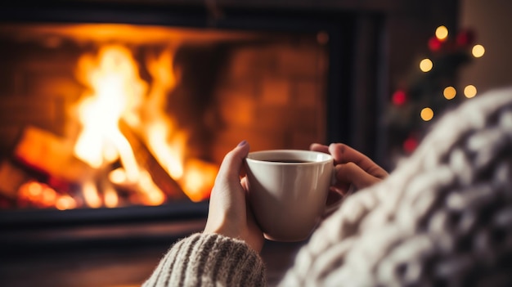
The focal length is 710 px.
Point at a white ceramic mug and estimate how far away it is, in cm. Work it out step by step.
Pixel: (288, 190)
Opposite edges: (281, 240), (294, 150)
Apparent span = √((294 - 281)² + (240 - 150)²) = 91 px
Actual span ≈ 9.0 cm
Depth = focal length · actual span / apparent span = 710 · 9.0 / 91 = 70.2 cm
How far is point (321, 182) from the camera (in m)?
0.704
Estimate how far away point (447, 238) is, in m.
0.477
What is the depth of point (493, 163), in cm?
47.6
